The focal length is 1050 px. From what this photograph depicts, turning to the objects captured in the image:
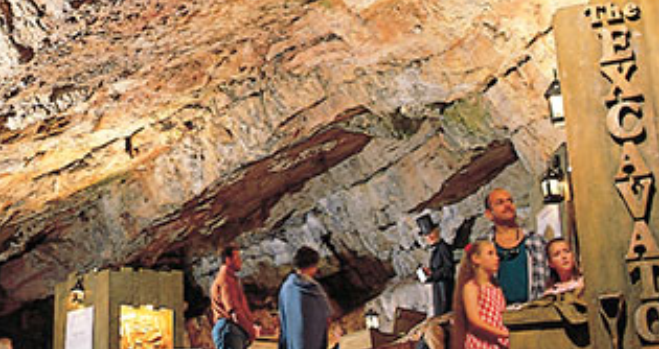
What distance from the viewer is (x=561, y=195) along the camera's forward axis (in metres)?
12.5

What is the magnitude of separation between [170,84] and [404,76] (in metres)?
2.94

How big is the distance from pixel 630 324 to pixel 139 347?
1074 centimetres

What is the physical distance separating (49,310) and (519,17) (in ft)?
47.8

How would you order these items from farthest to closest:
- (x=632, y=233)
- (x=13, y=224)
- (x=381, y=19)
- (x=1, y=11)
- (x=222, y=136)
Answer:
(x=13, y=224) > (x=222, y=136) > (x=381, y=19) > (x=1, y=11) > (x=632, y=233)

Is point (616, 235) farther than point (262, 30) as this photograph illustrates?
No

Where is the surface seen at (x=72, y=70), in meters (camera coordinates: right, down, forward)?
(-2.83, -1.15, 11.38)

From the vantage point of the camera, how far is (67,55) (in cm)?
1084

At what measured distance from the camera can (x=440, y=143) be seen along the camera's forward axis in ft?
54.8

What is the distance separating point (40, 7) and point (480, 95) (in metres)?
6.25

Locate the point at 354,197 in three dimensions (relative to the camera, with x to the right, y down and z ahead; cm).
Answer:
(42, 39, 1833)

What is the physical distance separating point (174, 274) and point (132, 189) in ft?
5.48

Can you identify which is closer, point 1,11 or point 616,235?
point 616,235

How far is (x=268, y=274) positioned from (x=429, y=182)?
4644 millimetres

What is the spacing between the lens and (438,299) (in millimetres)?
14913

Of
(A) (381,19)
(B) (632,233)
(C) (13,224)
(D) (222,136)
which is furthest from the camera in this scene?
(C) (13,224)

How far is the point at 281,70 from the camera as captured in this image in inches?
532

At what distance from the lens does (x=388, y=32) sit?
39.4 ft

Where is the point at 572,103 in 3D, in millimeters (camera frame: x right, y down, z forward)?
(1816, -540, 8140)

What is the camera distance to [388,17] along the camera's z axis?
1172 cm

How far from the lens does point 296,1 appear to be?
36.9 ft

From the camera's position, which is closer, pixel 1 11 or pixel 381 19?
pixel 1 11

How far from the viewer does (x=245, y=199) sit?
17.9m
